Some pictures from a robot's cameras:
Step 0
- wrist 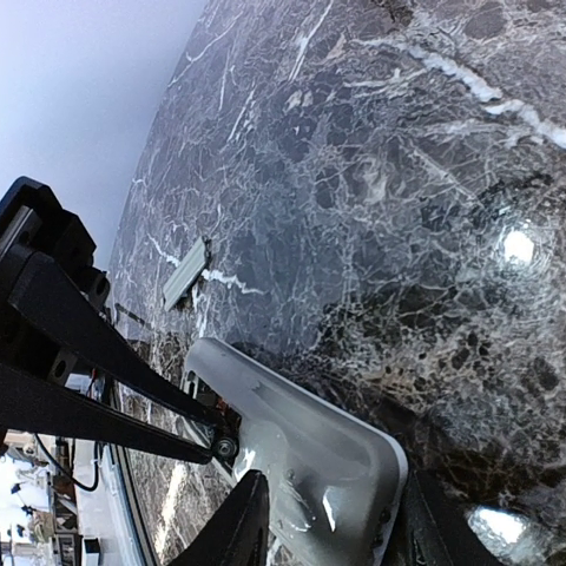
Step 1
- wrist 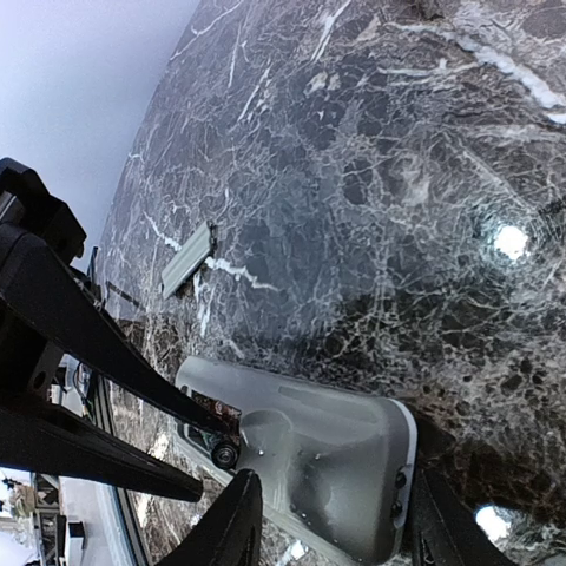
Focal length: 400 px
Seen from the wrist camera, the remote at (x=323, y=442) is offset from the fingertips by 0.4cm left.
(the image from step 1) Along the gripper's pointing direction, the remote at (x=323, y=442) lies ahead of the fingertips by 1.1cm.
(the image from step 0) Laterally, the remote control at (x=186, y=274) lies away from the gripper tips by 9.8cm left.
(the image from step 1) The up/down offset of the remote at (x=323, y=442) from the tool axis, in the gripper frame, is 0.6cm up.
